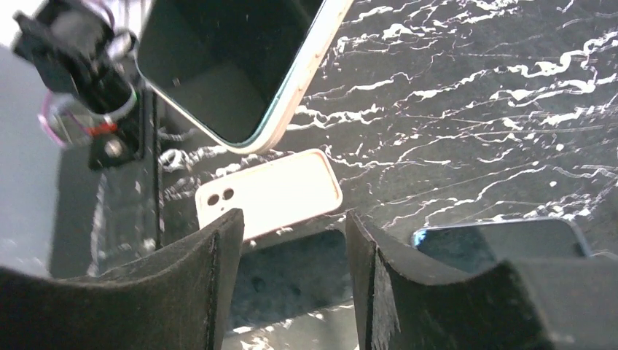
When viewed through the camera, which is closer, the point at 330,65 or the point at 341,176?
the point at 341,176

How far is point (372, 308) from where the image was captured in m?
0.090

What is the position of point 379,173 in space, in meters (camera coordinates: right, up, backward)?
(0.077, 0.005, -0.349)

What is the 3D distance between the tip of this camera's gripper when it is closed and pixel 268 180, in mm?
211

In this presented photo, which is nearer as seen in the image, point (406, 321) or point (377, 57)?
point (406, 321)

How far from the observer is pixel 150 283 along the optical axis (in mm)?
62

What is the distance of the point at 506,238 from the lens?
29.5cm

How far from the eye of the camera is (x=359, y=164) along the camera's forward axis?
0.357 metres

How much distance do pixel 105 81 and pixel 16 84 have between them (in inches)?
9.79

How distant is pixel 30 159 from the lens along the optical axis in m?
0.417

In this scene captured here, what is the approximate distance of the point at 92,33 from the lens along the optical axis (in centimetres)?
34.0

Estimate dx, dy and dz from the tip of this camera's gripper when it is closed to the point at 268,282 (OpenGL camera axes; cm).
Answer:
(-3.1, -8.2, -15.2)

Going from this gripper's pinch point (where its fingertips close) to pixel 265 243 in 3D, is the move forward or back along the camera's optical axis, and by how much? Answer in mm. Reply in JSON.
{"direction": "forward", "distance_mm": 175}

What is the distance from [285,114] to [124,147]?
14.73 inches

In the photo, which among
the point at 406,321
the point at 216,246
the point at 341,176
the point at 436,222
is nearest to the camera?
the point at 406,321

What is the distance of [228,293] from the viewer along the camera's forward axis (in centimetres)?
12.3

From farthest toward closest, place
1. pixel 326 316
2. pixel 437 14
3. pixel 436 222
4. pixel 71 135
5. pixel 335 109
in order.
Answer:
pixel 437 14 → pixel 71 135 → pixel 335 109 → pixel 436 222 → pixel 326 316

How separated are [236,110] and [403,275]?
0.075 m

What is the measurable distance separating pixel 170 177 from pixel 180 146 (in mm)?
44

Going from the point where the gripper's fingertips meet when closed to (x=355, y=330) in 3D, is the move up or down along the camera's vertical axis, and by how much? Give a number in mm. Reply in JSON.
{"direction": "down", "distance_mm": 117}

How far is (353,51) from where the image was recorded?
17.46 inches

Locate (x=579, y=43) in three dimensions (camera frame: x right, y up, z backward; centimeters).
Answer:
(35.2, 17.6, -40.7)

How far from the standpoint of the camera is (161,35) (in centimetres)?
12.0

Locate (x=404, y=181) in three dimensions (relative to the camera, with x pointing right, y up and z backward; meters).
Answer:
(0.102, -0.003, -0.342)

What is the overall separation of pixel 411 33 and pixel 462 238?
0.996ft

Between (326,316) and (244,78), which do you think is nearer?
(244,78)

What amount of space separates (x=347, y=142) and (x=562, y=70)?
28.6 centimetres
